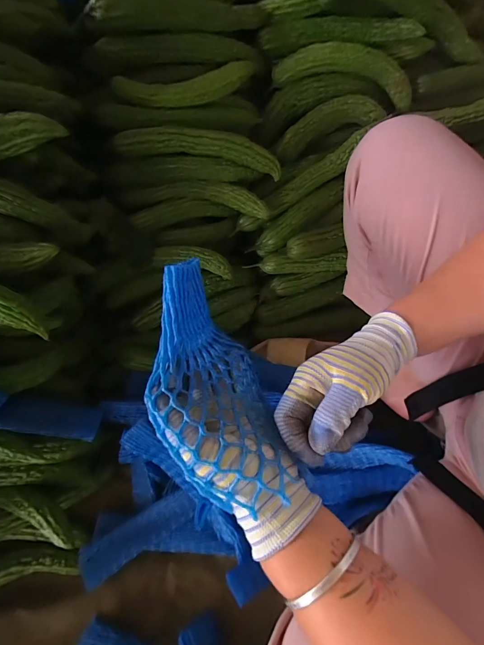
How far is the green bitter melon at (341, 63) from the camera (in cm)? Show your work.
Edges: (273, 68), (411, 95)
True size: about 24.2 cm
Size in pixels = sqrt((411 - 273)^2 + (95 - 68)^2) = 141 px
Focal length: about 320 px
Depth = focal length * true size / size in pixels = 320 * 24.2 / 141 = 54.9 cm
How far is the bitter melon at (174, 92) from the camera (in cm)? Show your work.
Edges: (113, 90), (252, 72)
True size: about 22.9 cm
Size in pixels = sqrt((252 - 113)^2 + (90 - 72)^2) = 140 px
Depth = focal length * true size / size in pixels = 320 * 22.9 / 140 = 52.3 cm
